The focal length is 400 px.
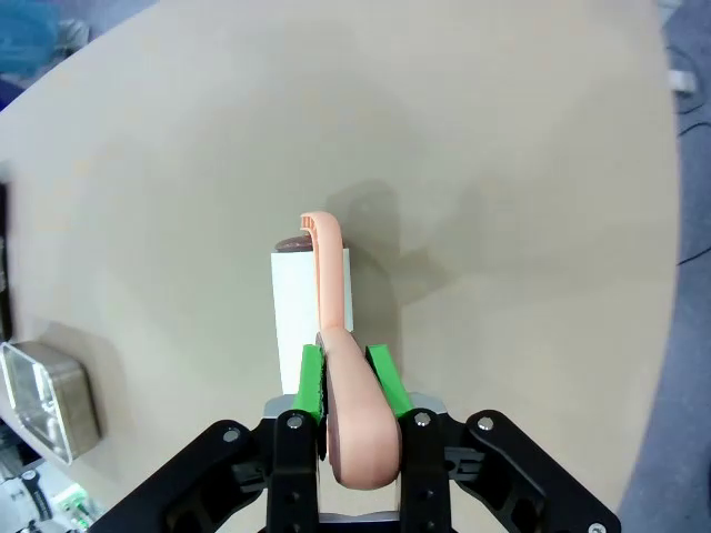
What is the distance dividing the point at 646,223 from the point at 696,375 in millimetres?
1143

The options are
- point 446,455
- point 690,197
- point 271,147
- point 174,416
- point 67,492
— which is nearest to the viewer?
point 446,455

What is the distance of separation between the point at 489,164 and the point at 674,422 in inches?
48.63

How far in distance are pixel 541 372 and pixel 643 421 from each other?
79 millimetres

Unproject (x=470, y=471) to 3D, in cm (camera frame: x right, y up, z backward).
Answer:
(3.3, -5.6, -10.3)

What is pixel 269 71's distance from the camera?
9.82 inches

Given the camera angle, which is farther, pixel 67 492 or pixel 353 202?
pixel 67 492

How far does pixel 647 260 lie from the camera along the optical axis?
182mm

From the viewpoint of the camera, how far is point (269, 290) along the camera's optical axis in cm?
26.9

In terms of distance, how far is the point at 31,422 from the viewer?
401mm

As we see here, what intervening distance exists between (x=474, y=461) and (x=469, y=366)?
0.129 m

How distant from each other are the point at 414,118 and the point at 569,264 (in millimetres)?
120

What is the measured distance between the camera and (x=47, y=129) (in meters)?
0.372

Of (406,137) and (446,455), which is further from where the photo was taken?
(406,137)

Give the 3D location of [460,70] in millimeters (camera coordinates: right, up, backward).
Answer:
(59, 117, -205)

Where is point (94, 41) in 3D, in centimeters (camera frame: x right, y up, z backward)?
(-29.0, 25.8, -32.5)

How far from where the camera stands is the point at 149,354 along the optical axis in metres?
0.327

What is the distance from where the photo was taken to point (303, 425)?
0.108m

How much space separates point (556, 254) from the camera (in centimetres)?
20.1

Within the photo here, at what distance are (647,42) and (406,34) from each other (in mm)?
148

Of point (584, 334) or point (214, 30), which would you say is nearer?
point (584, 334)

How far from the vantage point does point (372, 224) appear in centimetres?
23.7

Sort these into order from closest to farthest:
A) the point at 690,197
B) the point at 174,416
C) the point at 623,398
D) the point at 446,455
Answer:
the point at 446,455
the point at 623,398
the point at 174,416
the point at 690,197
